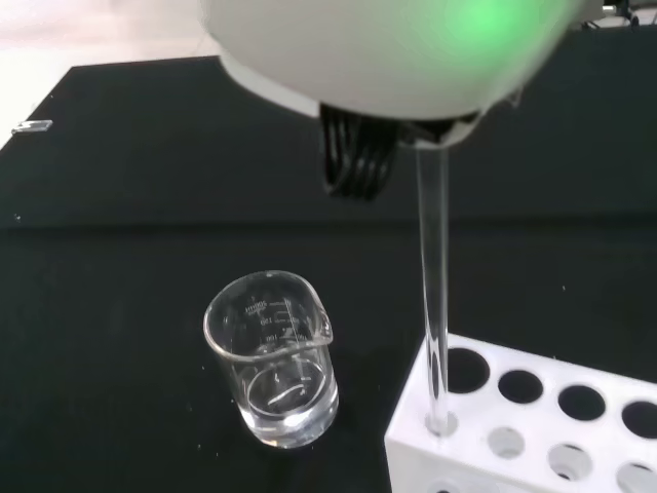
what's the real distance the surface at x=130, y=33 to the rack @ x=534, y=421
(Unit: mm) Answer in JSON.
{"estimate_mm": 2840}
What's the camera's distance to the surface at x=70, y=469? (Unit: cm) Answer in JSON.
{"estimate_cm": 41.3}
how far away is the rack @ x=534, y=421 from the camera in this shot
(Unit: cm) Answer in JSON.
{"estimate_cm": 29.7}
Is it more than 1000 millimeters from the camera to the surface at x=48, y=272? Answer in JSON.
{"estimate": false}
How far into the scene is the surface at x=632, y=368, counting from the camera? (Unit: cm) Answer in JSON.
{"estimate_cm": 41.2}
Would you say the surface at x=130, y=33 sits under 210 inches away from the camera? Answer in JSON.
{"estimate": true}
